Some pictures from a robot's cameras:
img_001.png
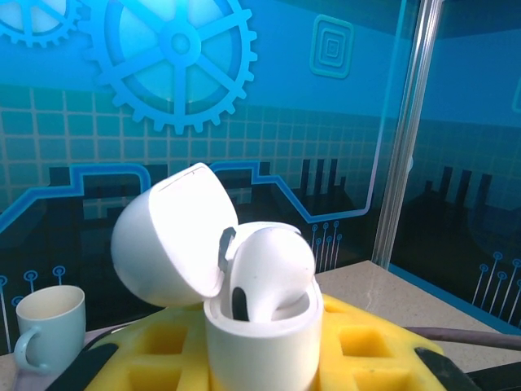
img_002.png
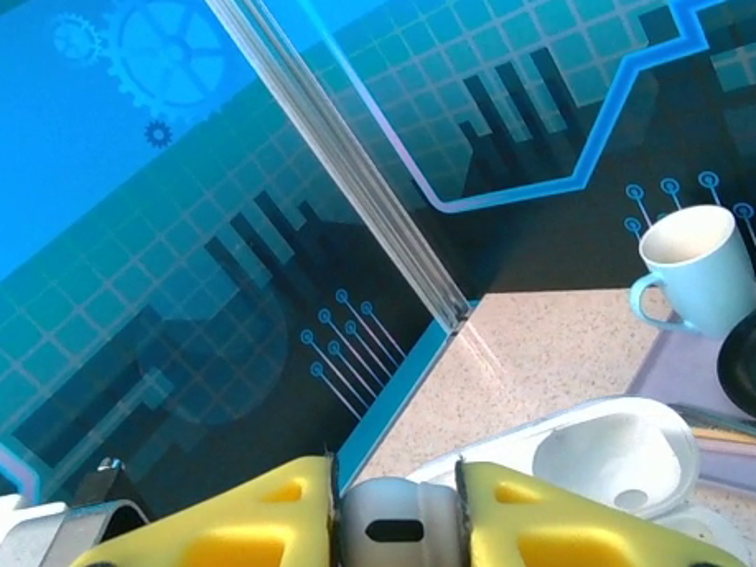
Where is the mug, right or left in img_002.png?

Right.

